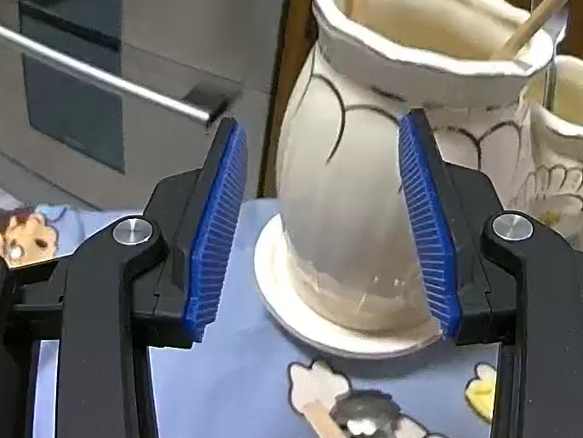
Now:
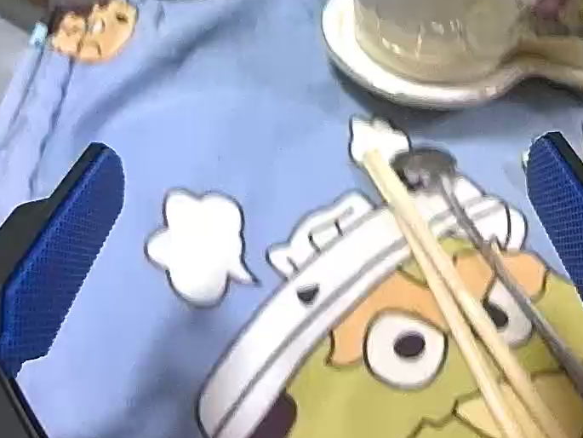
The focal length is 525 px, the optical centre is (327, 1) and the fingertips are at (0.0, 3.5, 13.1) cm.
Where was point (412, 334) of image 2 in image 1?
out of view
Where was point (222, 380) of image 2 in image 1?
out of view
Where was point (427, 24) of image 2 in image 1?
[369, 285]
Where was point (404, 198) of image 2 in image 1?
out of view
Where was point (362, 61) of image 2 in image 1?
[299, 311]
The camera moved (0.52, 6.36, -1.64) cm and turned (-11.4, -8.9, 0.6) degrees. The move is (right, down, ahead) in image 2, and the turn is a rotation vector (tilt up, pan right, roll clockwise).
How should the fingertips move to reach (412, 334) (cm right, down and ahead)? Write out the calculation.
Same point in image 1: out of view, so can't triangulate
Depth by eye ≈ 14.5 cm
Right of the camera ≈ 2.8 cm
Down from the camera ≈ 10.9 cm
Offset = (right, down, depth) - fingertips = (2.8, 10.9, 14.5) - (0.0, 3.5, 13.1) = (2.8, 7.4, 1.4) cm
If I closed now, would that point be between the fingertips? no
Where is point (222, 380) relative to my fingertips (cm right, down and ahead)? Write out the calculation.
Same point in image 1: out of view, so can't triangulate
Depth by eye ≈ 12.4 cm
Right of the camera ≈ -3.1 cm
Down from the camera ≈ 11.3 cm
Offset = (right, down, depth) - fingertips = (-3.1, 11.3, 12.4) - (0.0, 3.5, 13.1) = (-3.1, 7.8, -0.7) cm
If I closed now, would that point be between the fingertips? no
